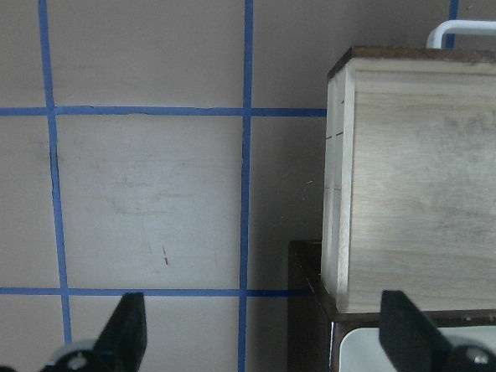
The side-to-side move that centers the gripper on the white bar handle is 18.3 cm right.
In the pointing direction, the distance still to close between the jaws and the white bar handle is 21.6 cm.
